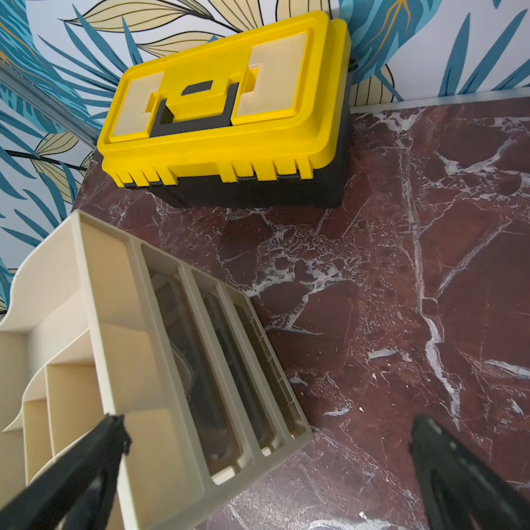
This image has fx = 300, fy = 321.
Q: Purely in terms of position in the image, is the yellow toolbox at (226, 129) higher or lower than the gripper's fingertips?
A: higher
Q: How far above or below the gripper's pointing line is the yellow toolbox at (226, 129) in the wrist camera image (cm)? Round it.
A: 6 cm up
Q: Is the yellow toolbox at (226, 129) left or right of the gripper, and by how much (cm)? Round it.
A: 5 cm to the left
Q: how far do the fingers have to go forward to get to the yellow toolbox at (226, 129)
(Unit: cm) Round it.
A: 30 cm
